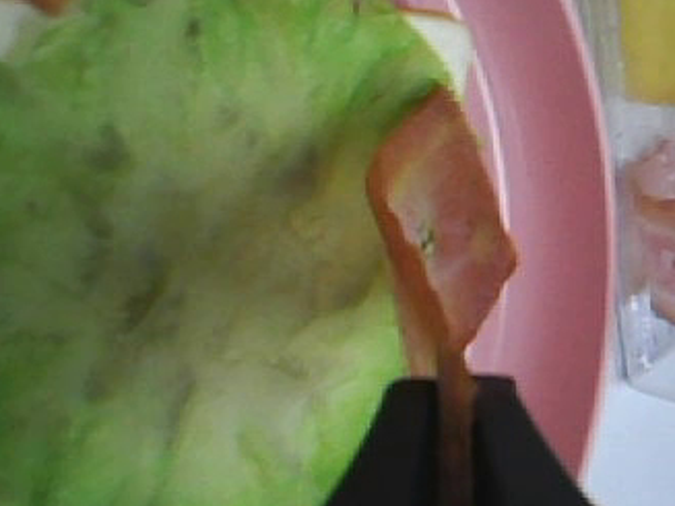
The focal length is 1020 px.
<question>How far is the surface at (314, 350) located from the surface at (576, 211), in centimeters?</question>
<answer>9.4 centimeters</answer>
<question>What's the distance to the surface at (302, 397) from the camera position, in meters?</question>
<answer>Looks like 0.184 meters.</answer>
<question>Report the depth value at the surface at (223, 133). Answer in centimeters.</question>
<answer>16.5 centimeters.</answer>
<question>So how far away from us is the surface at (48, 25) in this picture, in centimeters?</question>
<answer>That's 14.8 centimeters.</answer>
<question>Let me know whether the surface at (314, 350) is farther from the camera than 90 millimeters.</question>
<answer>Yep</answer>
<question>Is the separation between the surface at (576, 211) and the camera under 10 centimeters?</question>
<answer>Nope</answer>
